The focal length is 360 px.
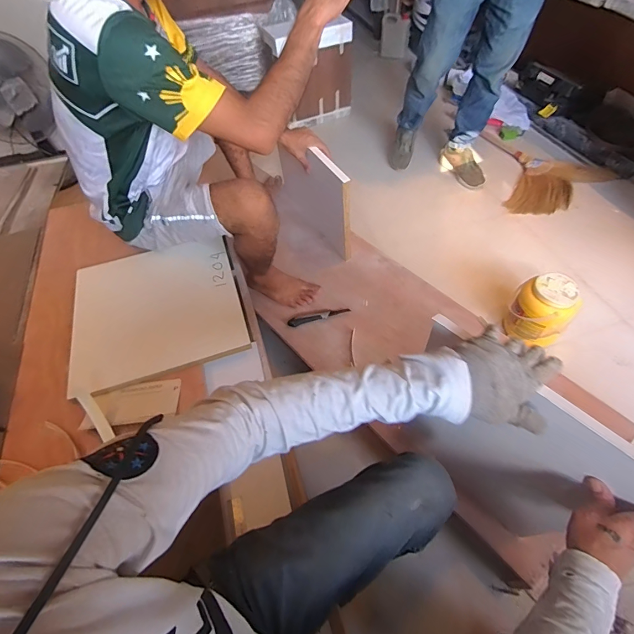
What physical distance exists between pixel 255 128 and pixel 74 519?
684mm

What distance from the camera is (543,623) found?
0.38 m

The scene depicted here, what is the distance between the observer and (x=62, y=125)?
0.77m

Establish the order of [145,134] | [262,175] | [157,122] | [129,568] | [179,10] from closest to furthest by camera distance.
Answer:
[129,568] < [157,122] < [145,134] < [262,175] < [179,10]

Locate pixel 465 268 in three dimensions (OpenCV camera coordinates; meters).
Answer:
(0.559, -0.182, 1.363)

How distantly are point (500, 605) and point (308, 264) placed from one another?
3.454 ft

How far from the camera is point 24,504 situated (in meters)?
0.20

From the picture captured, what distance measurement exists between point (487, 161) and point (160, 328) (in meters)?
1.70

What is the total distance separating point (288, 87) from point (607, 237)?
1384mm

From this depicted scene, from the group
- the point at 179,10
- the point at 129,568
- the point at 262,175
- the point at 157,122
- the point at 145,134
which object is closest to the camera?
the point at 129,568

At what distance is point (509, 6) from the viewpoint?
1.16m

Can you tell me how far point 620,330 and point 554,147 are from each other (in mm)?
1048

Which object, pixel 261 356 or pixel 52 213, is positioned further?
pixel 52 213

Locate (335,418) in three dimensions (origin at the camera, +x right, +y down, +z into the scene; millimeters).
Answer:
(20, 108, 384)

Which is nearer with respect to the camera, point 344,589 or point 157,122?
point 344,589

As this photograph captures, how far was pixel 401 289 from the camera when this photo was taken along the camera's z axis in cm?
121.6

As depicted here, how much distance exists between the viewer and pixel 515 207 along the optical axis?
1.56 metres

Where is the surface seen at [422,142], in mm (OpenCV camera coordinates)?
(630, -1044, 2167)

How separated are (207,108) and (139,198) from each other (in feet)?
1.12

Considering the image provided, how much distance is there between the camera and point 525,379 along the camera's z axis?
42.2 centimetres

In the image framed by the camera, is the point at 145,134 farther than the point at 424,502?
Yes

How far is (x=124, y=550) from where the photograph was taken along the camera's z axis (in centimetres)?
23.7

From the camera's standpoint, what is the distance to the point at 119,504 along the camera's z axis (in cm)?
23.3
